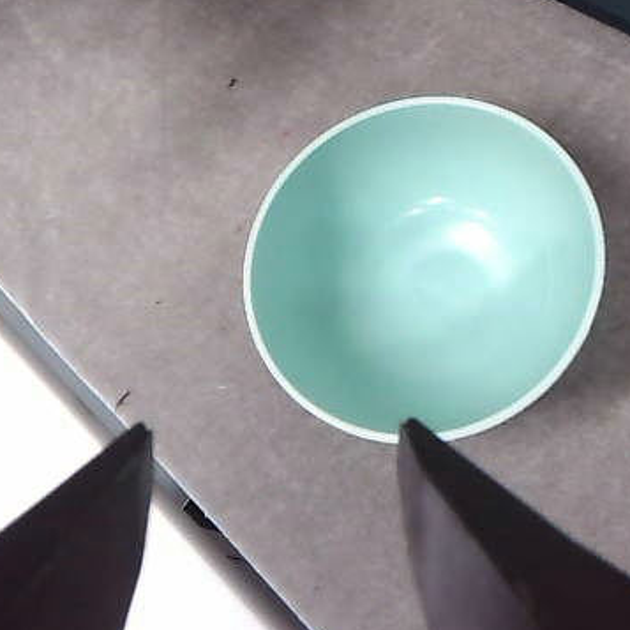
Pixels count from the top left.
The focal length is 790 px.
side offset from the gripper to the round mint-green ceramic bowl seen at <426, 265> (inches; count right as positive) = 2.4
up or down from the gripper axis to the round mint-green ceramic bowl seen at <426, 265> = down
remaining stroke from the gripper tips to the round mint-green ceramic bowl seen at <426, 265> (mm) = 190
